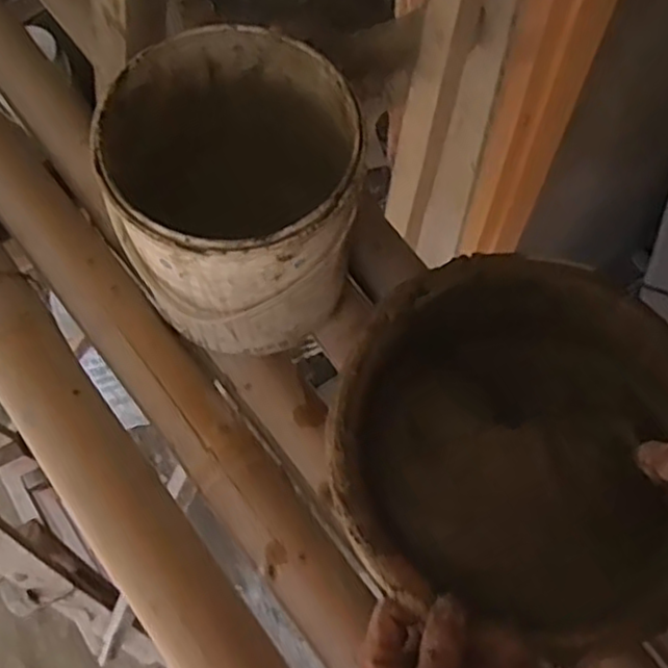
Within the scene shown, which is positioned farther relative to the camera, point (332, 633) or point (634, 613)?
point (332, 633)

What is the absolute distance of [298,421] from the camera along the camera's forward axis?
0.615 m

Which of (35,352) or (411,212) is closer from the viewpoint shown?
(35,352)

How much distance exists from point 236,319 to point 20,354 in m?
0.191

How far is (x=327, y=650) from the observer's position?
0.551 metres

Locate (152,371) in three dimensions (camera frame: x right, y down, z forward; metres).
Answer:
(-0.153, 0.032, 0.619)

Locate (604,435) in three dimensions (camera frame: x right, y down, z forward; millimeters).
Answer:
(164, 62, 439)

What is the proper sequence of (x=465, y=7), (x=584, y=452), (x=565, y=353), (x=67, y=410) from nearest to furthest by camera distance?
(x=584, y=452) < (x=565, y=353) < (x=67, y=410) < (x=465, y=7)

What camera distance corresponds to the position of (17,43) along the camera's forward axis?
0.795 metres

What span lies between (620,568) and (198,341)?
37.1cm

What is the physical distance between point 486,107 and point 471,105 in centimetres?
2.1

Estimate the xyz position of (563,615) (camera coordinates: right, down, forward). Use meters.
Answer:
(0.134, 0.164, 0.418)

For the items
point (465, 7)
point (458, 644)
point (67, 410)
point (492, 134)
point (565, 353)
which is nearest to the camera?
point (458, 644)

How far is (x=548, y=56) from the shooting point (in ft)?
2.856

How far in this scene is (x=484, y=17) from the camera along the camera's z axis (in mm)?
895

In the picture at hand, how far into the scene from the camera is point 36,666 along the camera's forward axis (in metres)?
2.279

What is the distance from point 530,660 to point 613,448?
0.133 m

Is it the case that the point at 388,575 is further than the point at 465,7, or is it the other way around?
the point at 465,7

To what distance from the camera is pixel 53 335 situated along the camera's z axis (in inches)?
25.63

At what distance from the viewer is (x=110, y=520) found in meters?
0.551

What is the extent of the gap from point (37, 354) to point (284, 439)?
0.724 ft

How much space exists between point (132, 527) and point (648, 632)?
358mm

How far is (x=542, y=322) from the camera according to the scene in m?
0.503
